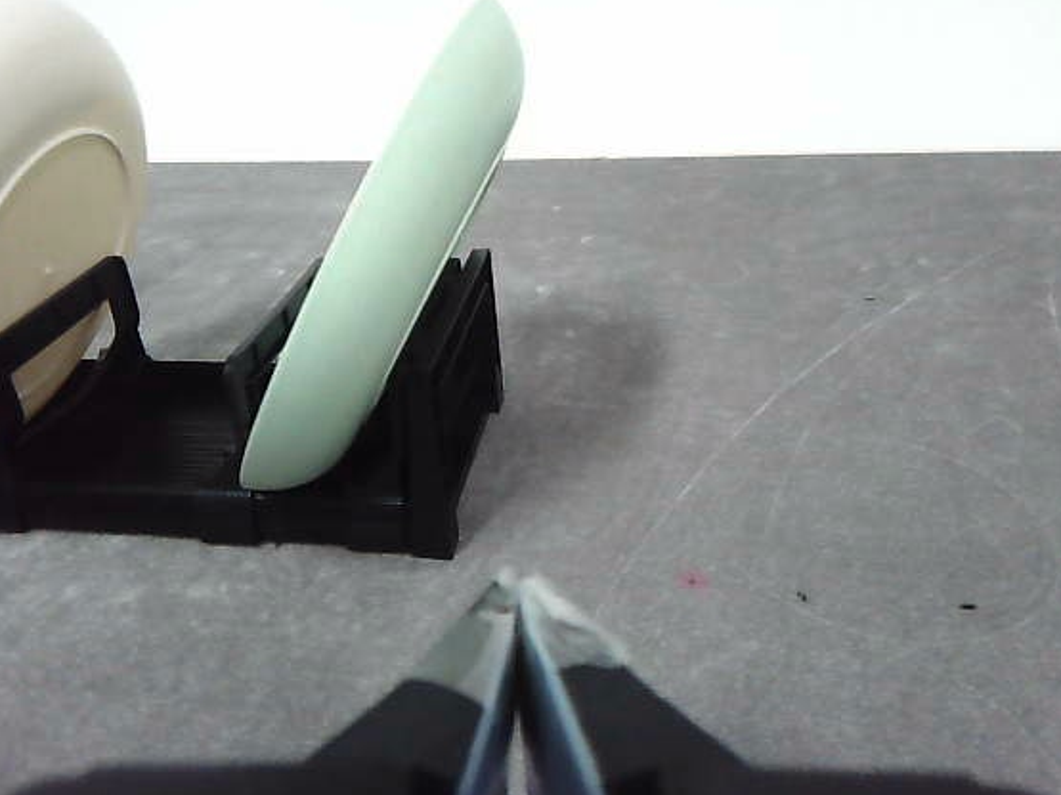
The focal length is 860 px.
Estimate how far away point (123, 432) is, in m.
0.41
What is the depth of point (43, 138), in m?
0.31
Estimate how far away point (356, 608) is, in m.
0.31
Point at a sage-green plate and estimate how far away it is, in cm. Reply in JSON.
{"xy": [413, 205], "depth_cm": 23.9}
